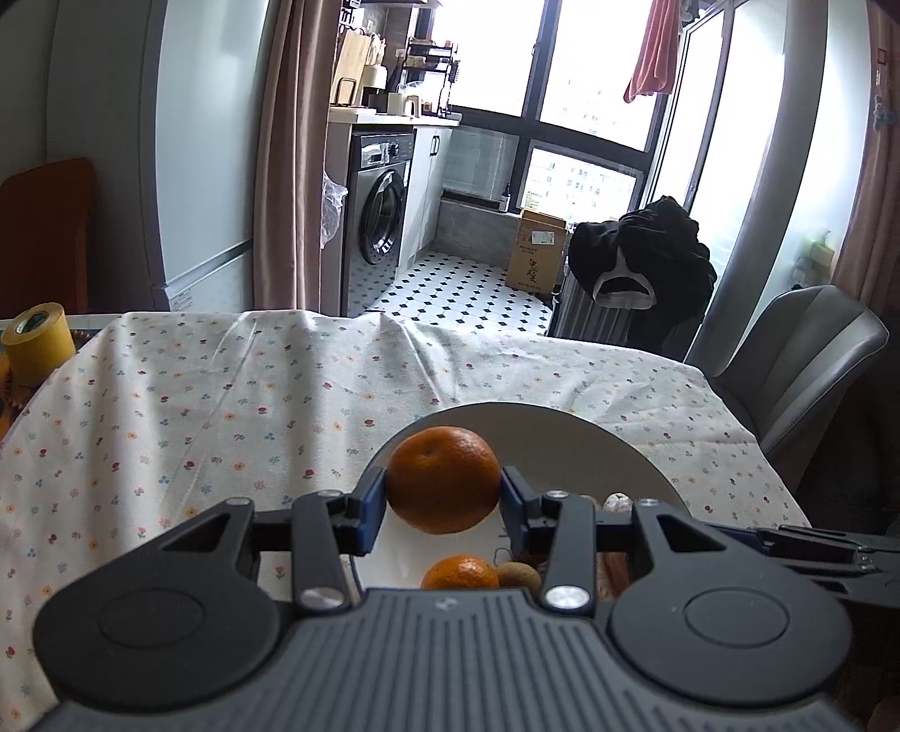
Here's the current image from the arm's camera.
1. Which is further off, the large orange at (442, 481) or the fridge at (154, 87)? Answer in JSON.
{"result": "fridge"}
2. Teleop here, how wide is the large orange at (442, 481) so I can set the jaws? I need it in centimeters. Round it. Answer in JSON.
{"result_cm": 4}
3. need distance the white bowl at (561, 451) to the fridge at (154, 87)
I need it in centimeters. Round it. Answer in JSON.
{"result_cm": 88}
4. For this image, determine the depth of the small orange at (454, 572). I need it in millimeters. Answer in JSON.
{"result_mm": 178}
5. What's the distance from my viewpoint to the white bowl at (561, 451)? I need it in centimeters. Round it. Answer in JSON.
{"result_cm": 28}
